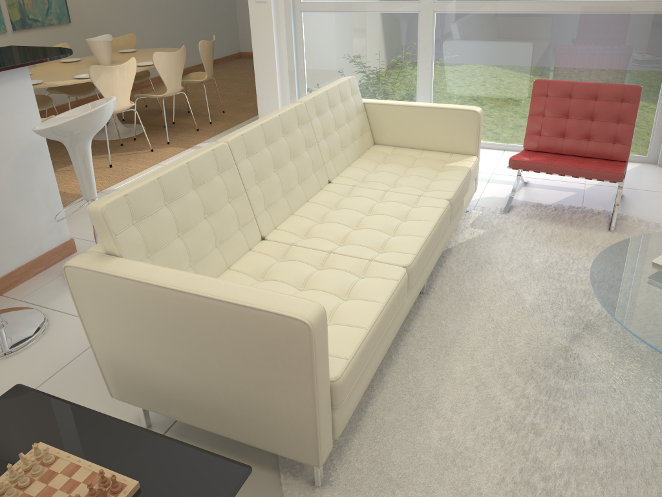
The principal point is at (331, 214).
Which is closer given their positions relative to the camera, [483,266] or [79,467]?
[79,467]

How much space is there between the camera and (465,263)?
335 cm

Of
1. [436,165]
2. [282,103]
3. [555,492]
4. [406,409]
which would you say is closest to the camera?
[555,492]

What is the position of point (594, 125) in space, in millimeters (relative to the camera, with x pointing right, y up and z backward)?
(1811, 610, -3935)

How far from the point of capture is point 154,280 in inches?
72.6

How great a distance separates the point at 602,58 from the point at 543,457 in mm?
3611

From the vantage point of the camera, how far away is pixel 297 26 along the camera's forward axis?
5553mm

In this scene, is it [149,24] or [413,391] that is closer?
[413,391]

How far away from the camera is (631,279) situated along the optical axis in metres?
2.38

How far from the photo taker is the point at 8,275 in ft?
10.6

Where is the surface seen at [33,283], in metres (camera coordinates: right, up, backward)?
(-1.73, -0.40, -3.33)

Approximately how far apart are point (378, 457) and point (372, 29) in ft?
13.5

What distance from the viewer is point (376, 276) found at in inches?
95.2

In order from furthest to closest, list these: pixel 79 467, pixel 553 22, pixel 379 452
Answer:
1. pixel 553 22
2. pixel 379 452
3. pixel 79 467

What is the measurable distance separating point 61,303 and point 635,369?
113 inches

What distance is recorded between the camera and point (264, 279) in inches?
96.0

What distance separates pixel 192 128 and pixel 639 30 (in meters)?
4.34

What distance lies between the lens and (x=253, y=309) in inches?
66.8

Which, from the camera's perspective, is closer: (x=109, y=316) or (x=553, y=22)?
(x=109, y=316)

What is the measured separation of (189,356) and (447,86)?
3.99m

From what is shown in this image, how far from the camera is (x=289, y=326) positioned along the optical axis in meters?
1.66

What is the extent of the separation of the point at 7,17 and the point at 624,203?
6448 mm

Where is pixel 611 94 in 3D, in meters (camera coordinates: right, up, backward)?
(1.89, 0.81, -3.86)
